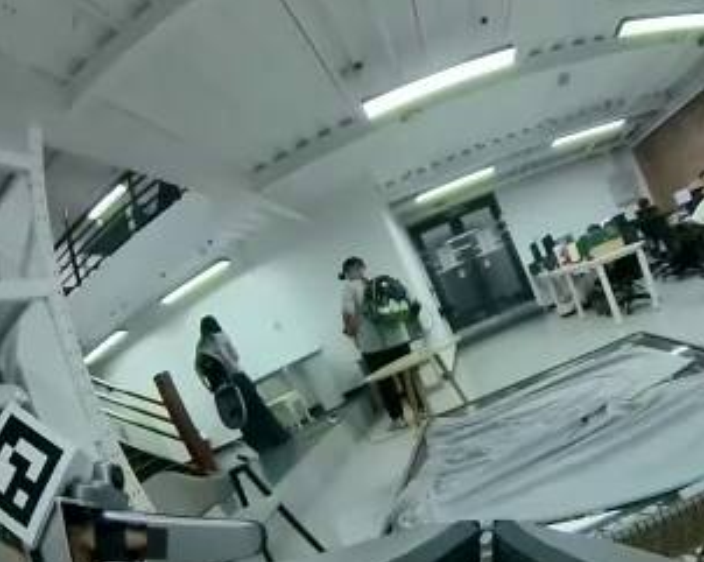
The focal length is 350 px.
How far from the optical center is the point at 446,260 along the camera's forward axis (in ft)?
17.296

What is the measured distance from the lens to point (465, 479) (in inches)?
17.73

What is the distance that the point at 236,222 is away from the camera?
15.362 feet

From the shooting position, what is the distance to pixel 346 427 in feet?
11.075

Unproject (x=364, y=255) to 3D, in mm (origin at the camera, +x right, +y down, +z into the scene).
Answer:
(157, -328, 4670)

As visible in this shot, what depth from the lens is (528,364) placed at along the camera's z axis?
10.313 ft

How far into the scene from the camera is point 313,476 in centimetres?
258.3

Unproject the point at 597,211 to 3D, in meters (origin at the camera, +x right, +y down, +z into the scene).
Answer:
(3.597, -1.243, 4.534)

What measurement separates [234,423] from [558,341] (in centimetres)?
362.6

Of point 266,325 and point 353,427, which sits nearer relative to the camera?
point 353,427

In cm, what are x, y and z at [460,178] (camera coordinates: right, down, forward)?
(147.3, -152.1, 496.7)

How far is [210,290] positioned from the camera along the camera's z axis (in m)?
5.325

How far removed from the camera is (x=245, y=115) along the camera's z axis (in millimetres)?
2963

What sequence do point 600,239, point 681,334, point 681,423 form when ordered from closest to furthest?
1. point 681,423
2. point 681,334
3. point 600,239

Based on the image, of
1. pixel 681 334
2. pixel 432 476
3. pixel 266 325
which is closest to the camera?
pixel 432 476

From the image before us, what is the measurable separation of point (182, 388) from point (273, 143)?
383.9 centimetres

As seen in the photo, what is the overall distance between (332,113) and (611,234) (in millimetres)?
2951

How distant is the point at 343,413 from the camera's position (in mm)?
3630

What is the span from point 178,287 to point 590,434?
5.208 metres

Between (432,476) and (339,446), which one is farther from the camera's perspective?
(339,446)

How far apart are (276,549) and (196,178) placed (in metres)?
2.830

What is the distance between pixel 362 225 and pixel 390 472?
3232mm
